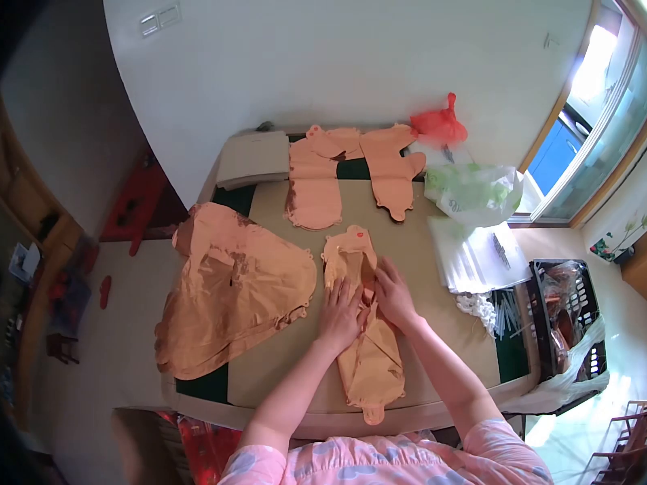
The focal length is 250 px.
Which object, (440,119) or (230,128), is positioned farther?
(230,128)

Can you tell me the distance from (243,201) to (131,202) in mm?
1693

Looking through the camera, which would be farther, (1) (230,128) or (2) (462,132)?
(1) (230,128)

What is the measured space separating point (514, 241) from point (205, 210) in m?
0.907

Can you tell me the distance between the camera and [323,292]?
1.723 feet

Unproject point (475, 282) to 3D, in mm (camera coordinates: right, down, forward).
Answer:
(362, 98, 511)

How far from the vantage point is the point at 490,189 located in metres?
0.596

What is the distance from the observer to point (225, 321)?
49.8cm

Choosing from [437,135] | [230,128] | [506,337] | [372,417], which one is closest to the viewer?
[372,417]

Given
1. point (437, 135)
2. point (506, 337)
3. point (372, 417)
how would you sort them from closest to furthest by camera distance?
point (372, 417) → point (506, 337) → point (437, 135)

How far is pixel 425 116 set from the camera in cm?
80.6

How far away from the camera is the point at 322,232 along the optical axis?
60.7 centimetres

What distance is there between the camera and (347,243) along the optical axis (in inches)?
22.89

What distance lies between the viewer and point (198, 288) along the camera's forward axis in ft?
1.744

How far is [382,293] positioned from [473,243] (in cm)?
30.4

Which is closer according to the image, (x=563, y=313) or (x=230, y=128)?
(x=563, y=313)

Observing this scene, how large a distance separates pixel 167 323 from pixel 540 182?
9.320 feet

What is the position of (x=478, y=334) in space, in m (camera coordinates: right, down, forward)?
(0.348, 0.213, 0.459)

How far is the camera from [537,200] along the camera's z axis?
66.77 inches

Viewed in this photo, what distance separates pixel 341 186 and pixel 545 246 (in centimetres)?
176.7

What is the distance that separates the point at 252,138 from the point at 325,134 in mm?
259

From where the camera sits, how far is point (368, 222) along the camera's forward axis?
622 mm

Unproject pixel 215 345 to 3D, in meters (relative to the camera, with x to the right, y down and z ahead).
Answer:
(-0.239, 0.223, 0.474)
